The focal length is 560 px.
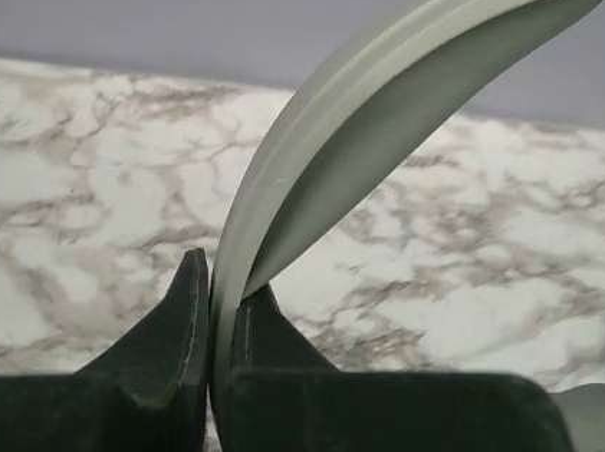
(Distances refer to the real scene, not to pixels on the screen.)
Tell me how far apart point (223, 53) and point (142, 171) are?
164 mm

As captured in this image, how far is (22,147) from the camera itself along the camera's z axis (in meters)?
0.569

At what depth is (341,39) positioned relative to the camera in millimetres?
614

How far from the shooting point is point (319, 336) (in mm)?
564

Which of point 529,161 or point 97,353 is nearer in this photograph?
point 97,353

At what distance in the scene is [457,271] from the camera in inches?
24.82

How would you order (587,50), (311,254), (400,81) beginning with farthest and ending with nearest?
(587,50) → (311,254) → (400,81)

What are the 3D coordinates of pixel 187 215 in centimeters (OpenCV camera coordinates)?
(-12.0, -1.1, 58.2)

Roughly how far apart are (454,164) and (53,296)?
0.475 m

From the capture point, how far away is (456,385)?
1.43 inches

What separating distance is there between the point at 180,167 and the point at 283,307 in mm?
188

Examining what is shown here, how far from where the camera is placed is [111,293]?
0.530 metres

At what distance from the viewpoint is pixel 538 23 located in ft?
0.343

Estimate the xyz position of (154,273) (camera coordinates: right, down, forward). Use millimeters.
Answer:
(-146, 47, 548)

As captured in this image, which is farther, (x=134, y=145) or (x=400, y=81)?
(x=134, y=145)

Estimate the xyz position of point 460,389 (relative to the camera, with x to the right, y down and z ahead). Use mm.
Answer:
(10, 10, 36)

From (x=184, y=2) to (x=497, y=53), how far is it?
0.517m

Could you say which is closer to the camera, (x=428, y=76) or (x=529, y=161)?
(x=428, y=76)

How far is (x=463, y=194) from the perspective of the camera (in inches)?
26.65

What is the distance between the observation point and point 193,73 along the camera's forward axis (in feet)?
2.151

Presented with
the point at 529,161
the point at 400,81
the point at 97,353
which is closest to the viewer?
the point at 400,81

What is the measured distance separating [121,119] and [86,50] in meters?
0.091

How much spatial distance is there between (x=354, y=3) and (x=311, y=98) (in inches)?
19.94
